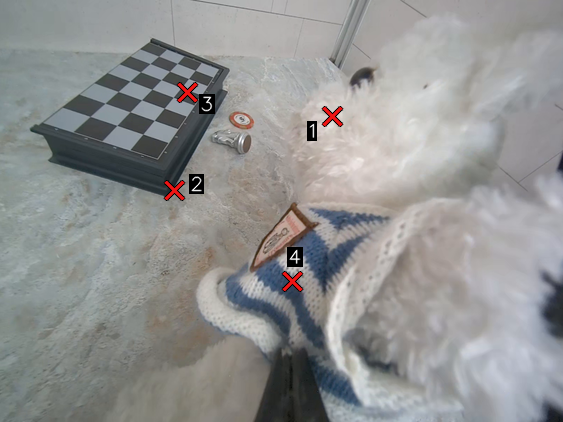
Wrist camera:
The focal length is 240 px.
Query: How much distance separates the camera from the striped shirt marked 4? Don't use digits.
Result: Nine centimetres
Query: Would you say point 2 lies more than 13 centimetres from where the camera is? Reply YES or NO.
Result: YES
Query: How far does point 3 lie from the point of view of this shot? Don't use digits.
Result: Thirty-five centimetres
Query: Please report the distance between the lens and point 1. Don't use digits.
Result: Fourteen centimetres
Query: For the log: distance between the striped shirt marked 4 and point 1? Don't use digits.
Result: Ten centimetres
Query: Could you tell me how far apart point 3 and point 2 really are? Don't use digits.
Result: Fourteen centimetres
